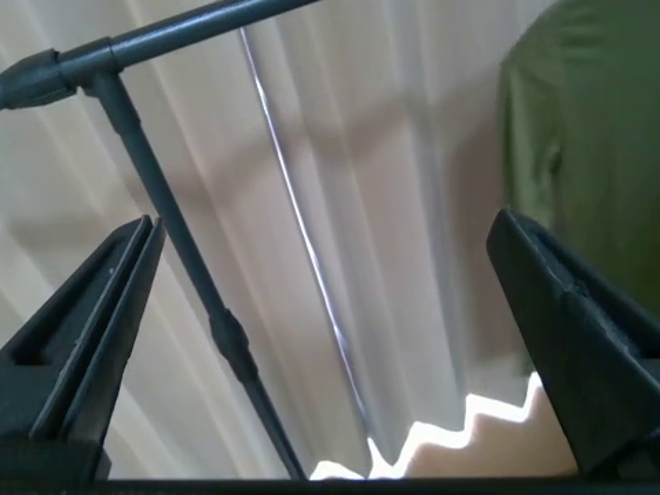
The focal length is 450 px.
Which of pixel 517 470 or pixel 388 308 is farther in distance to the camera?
pixel 517 470

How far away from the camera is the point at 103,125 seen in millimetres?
482

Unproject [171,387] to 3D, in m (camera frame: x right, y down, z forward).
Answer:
(-0.256, 0.225, 0.705)

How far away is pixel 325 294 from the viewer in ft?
2.23

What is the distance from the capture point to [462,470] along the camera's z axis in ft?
3.46

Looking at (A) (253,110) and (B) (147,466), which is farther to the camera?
(B) (147,466)

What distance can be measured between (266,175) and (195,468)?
0.62 m

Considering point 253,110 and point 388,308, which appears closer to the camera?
point 253,110

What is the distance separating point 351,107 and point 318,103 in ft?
0.14

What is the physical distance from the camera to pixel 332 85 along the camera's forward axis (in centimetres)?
52.9

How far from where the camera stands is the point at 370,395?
2.789ft

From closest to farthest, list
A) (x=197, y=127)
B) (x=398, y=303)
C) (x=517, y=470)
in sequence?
1. (x=197, y=127)
2. (x=398, y=303)
3. (x=517, y=470)

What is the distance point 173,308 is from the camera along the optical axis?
618mm

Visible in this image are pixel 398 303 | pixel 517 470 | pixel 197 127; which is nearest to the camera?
pixel 197 127

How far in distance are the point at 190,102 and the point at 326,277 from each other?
12.15 inches

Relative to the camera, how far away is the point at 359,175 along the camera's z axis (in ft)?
1.96

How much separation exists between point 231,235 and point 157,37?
1.429 ft

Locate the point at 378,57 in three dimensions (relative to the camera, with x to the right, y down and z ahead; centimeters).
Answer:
(5.6, -22.2, 52.7)

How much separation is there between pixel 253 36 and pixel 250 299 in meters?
0.35

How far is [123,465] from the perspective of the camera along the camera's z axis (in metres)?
0.79

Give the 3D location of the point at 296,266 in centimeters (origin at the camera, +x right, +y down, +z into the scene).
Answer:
(-4.9, 2.6, 64.3)

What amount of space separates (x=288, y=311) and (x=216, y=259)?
0.468ft

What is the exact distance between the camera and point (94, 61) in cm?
16.1
